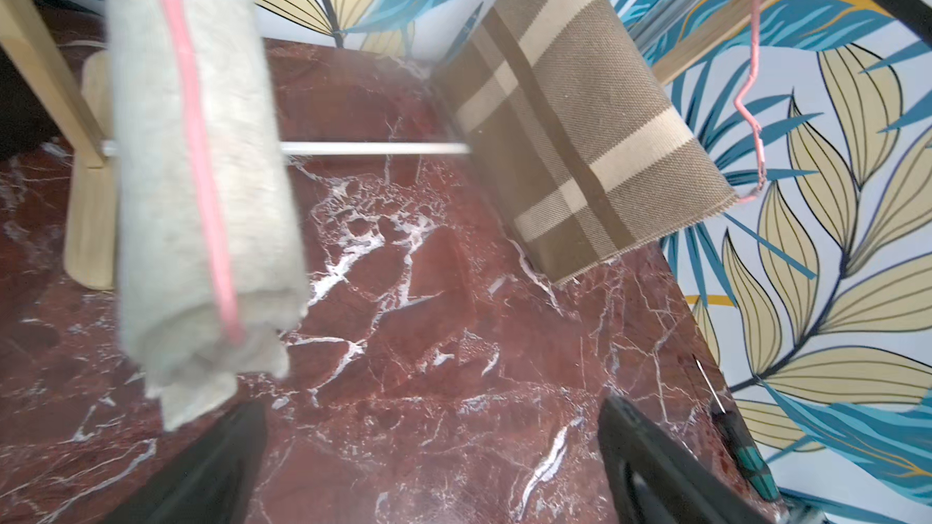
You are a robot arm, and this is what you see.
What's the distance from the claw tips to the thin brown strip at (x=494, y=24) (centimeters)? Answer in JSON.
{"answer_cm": 42.2}

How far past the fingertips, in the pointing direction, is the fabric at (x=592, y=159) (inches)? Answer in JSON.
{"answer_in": 11.1}

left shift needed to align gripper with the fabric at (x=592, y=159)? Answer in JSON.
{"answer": false}

